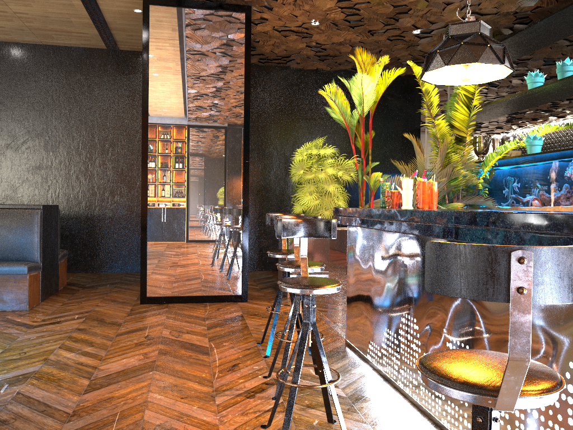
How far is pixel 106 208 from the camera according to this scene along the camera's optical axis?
8299 millimetres

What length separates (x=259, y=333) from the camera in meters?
4.55

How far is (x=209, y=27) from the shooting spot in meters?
5.86

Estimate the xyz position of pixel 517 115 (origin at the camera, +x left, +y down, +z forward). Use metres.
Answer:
(-6.03, -2.61, 12.96)

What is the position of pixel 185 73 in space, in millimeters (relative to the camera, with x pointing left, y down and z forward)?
(1185, -1664, 5820)

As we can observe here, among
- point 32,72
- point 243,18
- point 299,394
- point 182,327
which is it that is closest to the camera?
point 299,394

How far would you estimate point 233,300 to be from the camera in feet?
19.6

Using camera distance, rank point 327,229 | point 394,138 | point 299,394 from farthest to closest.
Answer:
point 394,138, point 299,394, point 327,229

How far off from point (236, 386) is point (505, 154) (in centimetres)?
543

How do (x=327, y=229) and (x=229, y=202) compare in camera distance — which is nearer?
(x=327, y=229)

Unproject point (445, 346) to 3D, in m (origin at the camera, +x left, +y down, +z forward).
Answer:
(-0.83, 0.69, 2.60)

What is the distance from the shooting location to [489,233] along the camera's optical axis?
6.67 ft

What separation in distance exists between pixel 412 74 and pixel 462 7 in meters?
3.05

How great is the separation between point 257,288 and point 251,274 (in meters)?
1.41

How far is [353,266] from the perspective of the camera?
407 cm

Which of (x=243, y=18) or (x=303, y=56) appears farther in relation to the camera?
(x=303, y=56)

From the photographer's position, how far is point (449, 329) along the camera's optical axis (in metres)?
2.57

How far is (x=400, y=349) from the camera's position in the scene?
124 inches

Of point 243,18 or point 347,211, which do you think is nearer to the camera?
point 347,211

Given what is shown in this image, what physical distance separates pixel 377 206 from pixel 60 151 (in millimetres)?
5194

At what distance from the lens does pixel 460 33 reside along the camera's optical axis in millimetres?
3234

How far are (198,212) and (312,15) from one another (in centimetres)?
293

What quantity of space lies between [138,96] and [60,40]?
1.42 metres
